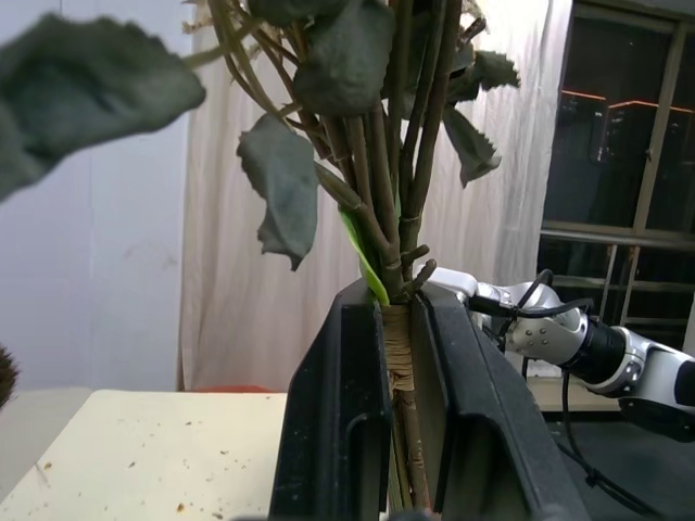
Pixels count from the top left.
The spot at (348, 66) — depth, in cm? 7.4 cm
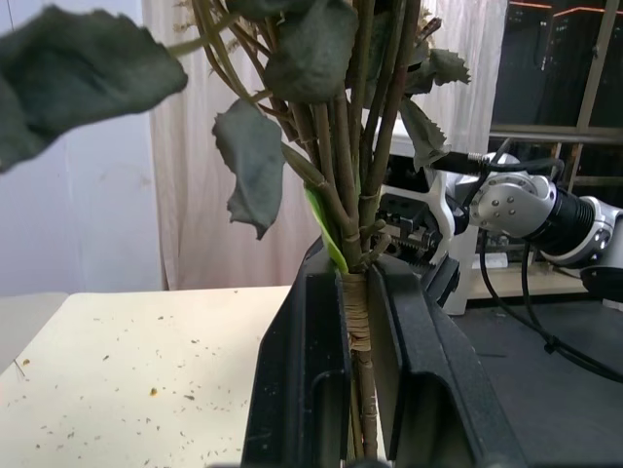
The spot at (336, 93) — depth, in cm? 7.6 cm
